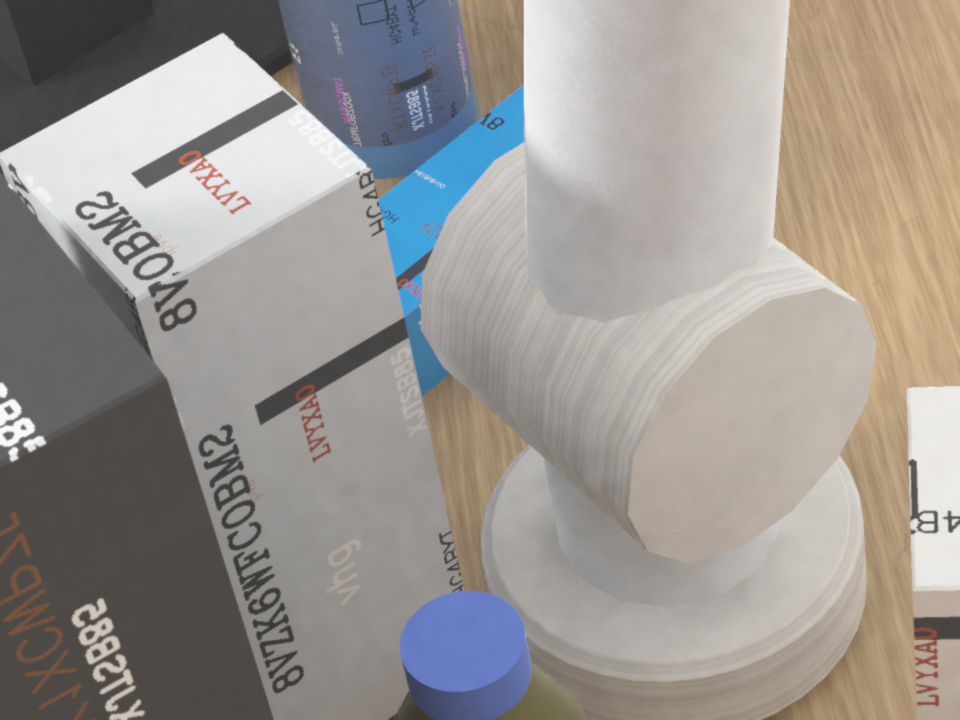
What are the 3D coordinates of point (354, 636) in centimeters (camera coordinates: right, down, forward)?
(-3.5, 7.8, 80.1)

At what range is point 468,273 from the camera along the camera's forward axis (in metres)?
0.77

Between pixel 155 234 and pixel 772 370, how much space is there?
0.538 ft

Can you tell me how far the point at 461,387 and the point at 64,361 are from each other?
1.354ft

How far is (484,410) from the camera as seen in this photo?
36.14 inches

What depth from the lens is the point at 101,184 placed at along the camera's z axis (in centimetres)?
71.0

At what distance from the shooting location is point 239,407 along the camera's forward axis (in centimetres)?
72.1

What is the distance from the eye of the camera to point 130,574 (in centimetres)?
53.9

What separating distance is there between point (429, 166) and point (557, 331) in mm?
214

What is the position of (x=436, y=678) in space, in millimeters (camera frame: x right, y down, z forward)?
(-10, 74, 668)

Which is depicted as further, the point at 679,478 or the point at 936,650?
the point at 679,478

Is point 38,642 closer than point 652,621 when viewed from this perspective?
Yes

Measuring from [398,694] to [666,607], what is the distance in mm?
84

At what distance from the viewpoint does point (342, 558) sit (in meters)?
0.78

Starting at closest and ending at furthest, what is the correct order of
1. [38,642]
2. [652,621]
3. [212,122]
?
[38,642] → [212,122] → [652,621]

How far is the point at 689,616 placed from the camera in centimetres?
80.5

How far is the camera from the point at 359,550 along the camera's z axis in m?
0.78

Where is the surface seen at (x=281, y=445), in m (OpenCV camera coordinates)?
(-0.051, 0.022, 0.739)

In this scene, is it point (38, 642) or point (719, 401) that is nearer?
point (38, 642)

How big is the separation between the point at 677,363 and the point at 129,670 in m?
0.21

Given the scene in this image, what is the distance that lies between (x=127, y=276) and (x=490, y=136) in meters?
0.28

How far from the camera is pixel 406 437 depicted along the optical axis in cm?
76.6

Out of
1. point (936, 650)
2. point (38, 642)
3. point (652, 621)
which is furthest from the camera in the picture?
point (652, 621)
